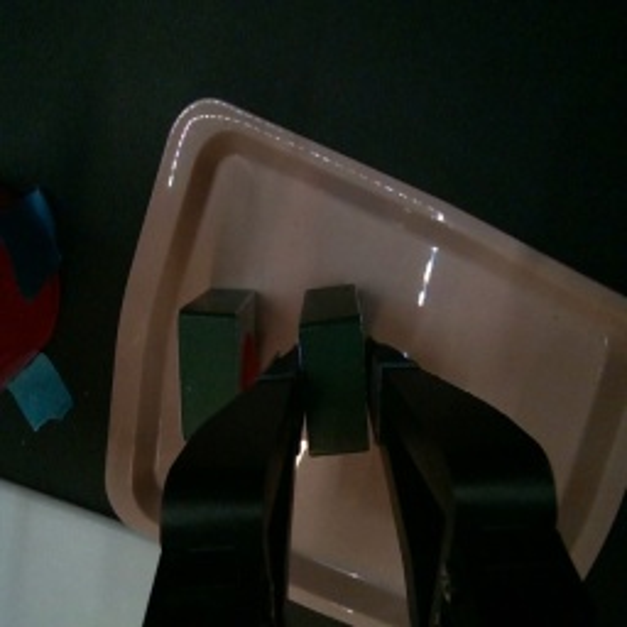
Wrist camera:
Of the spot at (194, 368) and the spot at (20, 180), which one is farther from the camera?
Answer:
Of the spot at (20, 180) and the spot at (194, 368), the more distant from the viewpoint is the spot at (20, 180).
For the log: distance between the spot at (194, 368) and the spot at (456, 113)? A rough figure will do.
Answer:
The 3D distance between the spot at (194, 368) and the spot at (456, 113) comes to 13 centimetres.
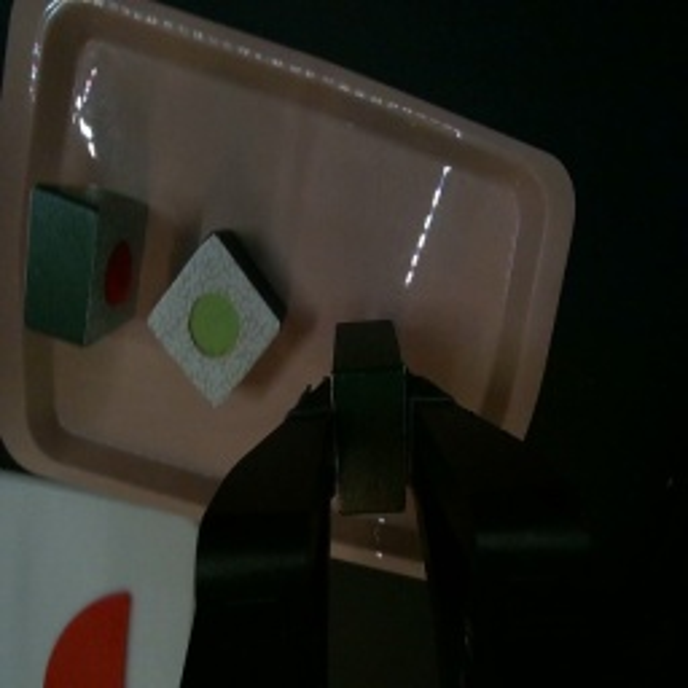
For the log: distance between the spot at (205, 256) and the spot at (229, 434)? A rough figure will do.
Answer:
The 3D distance between the spot at (205, 256) and the spot at (229, 434) comes to 6 centimetres.
